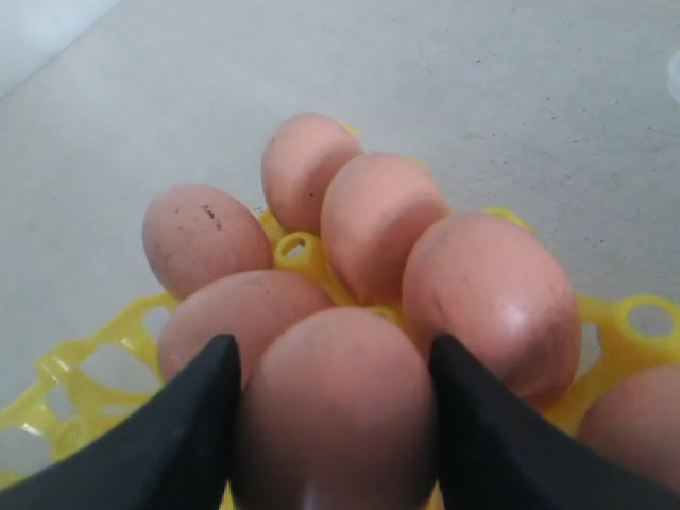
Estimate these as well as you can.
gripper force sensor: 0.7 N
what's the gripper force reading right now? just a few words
0.7 N
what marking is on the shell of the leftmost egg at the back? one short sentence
It has a small dark smudge near the top.
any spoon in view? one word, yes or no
No
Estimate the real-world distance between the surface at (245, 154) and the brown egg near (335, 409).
251 mm
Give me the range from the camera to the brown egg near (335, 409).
87 mm
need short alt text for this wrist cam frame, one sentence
A dark two-fingered gripper at an egg, with more brown eggs on a yellow plastic tray.
